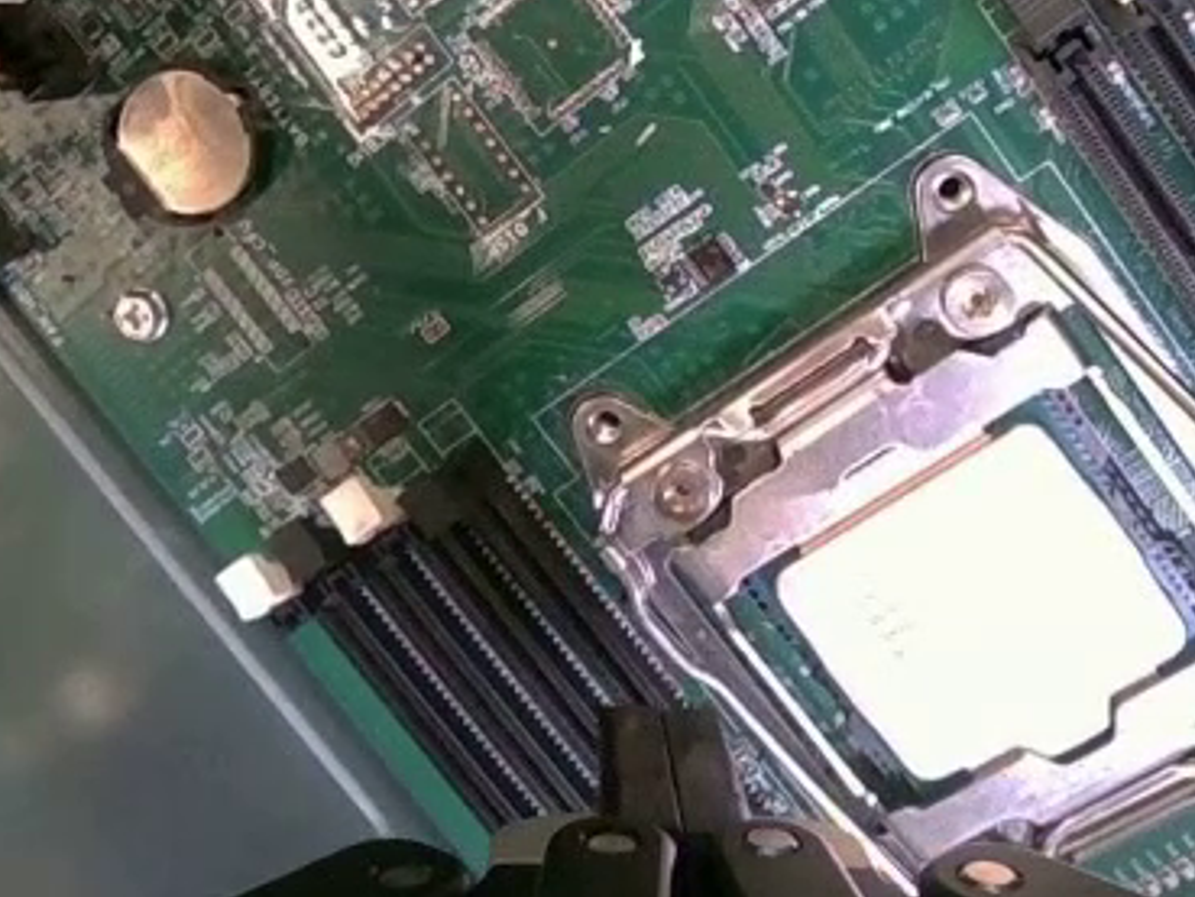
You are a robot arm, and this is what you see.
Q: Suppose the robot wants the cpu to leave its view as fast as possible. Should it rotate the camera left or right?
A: left
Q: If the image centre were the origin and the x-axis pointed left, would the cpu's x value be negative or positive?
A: negative
